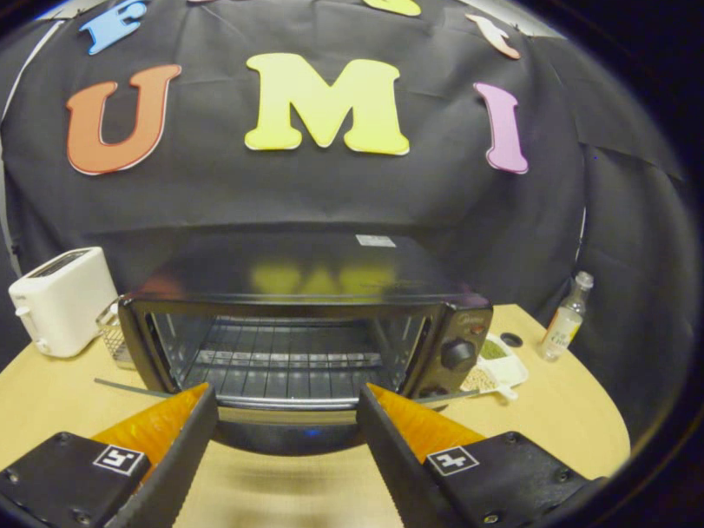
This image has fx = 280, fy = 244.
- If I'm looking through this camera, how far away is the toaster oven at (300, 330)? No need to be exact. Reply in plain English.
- 41 cm from the camera.
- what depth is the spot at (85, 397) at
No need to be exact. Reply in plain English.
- About 21 cm from the camera.
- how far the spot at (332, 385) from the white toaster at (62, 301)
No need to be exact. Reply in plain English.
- approx 44 cm
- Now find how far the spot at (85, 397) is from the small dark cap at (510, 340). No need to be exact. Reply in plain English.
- 73 cm
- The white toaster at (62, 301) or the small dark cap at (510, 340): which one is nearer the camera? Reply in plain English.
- The white toaster is closer to the camera.
